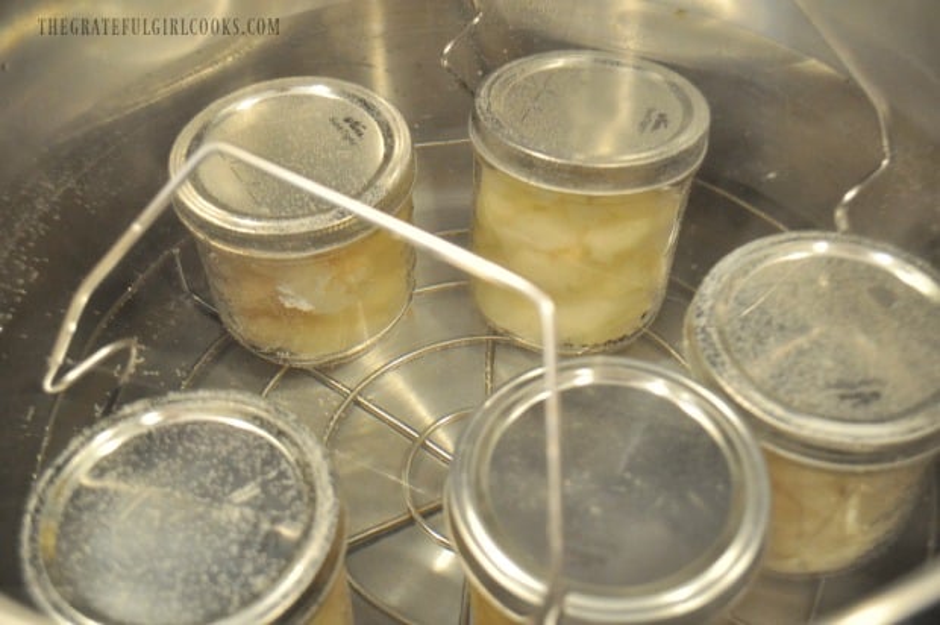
Q: longest dimension the jar rim at pixel (592, 123)
[1] 6.2 inches [2] 3.4 inches [3] 1.8 inches
A: 2
Q: Is the width of the metal canning lid at pixel (616, 496) above 2 inches?
[1] No [2] Yes
A: 2
Q: would the mason jar at pixel (582, 190) be more than 6.4 inches across
[1] Yes [2] No
A: 2
Q: Which lies at a shorter distance from the camera: the mason jar at pixel (582, 190) or the metal canning lid at pixel (616, 496)?
[1] the mason jar [2] the metal canning lid
A: 2
Q: 1 inch wide hole, the glass jar body at pixel (576, 257) pass or not
[1] Yes [2] No
A: 2
